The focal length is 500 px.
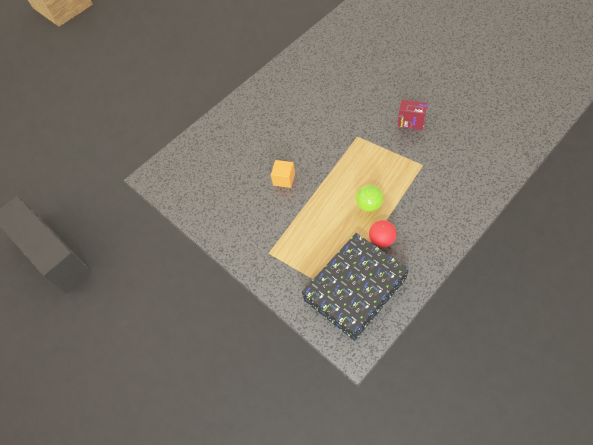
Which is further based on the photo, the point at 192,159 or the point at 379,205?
the point at 192,159

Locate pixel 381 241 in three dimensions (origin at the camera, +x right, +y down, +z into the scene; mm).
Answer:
(219, 50, 1279)

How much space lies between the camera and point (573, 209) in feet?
7.698

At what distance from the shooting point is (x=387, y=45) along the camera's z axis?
171.6 cm

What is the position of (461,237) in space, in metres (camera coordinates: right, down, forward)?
(0.436, 0.039, 1.315)

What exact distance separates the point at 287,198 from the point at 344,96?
429 millimetres

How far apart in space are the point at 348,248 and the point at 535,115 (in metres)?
0.744

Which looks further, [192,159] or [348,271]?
[192,159]

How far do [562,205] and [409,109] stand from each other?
1.319m

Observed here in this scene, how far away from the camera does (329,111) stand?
1591 millimetres

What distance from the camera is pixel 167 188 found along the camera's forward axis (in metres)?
1.501

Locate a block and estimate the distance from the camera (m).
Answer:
(282, 173), 1.416 m

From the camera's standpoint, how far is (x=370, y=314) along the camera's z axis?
1170mm

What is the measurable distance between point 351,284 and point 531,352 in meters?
1.229

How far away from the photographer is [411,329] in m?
2.135

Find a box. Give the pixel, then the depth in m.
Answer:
(354, 285), 1.209 m

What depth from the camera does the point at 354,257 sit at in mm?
1248

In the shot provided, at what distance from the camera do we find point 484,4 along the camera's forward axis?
1772mm

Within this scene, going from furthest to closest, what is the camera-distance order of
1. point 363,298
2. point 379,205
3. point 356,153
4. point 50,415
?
1. point 50,415
2. point 356,153
3. point 379,205
4. point 363,298
